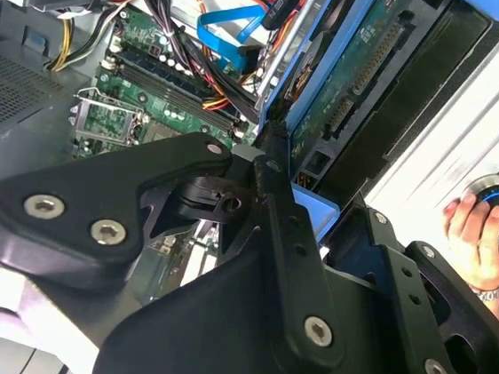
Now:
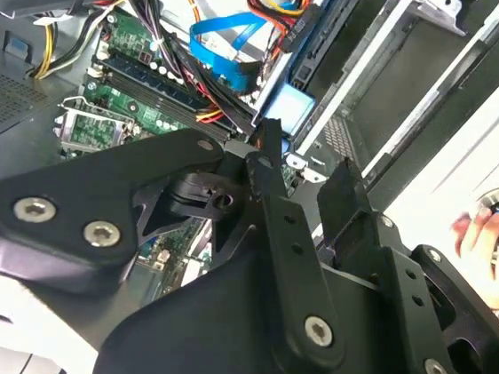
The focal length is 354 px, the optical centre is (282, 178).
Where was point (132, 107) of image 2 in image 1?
[142, 98]
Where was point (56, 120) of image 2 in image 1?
[71, 109]
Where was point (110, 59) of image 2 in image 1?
[122, 52]
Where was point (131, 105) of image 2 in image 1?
[141, 96]
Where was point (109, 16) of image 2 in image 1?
[122, 12]
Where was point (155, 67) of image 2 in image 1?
[164, 59]
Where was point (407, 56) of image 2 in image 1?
hidden
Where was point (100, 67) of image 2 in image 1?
[113, 60]
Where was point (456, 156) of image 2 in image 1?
[446, 145]
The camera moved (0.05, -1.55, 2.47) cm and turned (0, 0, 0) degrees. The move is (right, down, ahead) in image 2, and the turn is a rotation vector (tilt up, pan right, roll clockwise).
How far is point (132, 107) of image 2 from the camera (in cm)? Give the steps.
Same point in image 1: (142, 98)
Lens distortion: small
Without the rotation = (142, 98) rotated by (0, 0, 0) degrees = (142, 98)
Shift in x = 142 - 132 = 10 px
Pixels from centre = 142 - 282 = -140 px
Depth = (focal length * move right - pixels from centre * move ahead) / shift = (354 * 0.05 - (-140) * 2.47) / 10 = (17.7 - (-345.8)) / 10 = 363.5 / 10 = 36.4 cm
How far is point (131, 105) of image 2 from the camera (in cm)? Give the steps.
Same point in image 1: (141, 96)
Lens distortion: small
Without the rotation = (141, 96) rotated by (0, 0, 0) degrees = (141, 96)
Shift in x = 141 - 131 = 10 px
Pixels from centre = 141 - 282 = -141 px
Depth = (focal length * move right - pixels from centre * move ahead) / shift = (354 * 0.05 - (-141) * 2.47) / 10 = (17.7 - (-348.27)) / 10 = 365.97 / 10 = 36.6 cm
